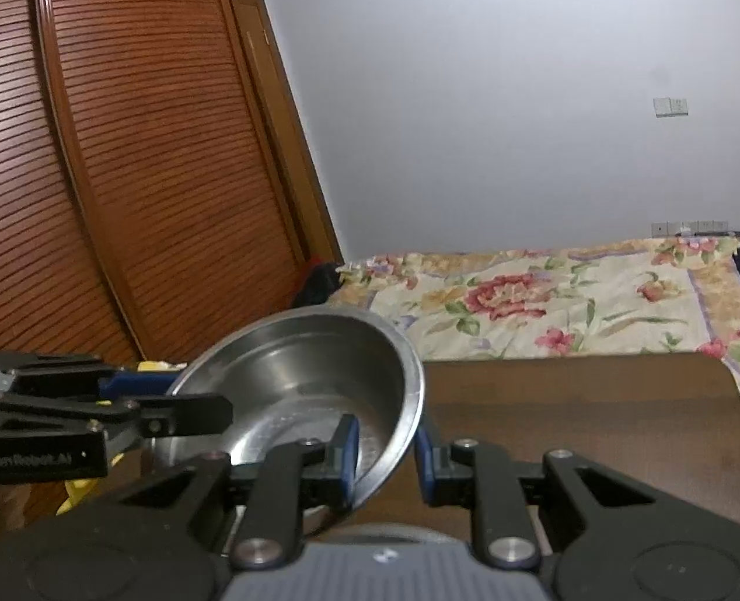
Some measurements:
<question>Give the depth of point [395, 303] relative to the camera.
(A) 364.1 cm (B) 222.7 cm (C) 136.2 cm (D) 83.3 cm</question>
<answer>(C) 136.2 cm</answer>
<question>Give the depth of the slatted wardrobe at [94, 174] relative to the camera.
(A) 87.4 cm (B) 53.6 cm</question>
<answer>(A) 87.4 cm</answer>
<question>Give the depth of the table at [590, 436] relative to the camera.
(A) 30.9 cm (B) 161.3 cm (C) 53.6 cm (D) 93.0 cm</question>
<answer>(A) 30.9 cm</answer>
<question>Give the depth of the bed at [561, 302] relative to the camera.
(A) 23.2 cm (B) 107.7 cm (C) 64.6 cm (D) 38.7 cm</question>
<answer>(B) 107.7 cm</answer>
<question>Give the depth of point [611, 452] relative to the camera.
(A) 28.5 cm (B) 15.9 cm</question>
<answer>(A) 28.5 cm</answer>
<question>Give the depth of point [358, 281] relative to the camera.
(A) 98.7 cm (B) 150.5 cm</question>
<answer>(B) 150.5 cm</answer>
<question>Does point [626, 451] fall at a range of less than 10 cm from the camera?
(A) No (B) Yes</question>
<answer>(A) No</answer>
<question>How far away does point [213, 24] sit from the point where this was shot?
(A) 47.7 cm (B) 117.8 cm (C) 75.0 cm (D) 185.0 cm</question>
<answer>(B) 117.8 cm</answer>
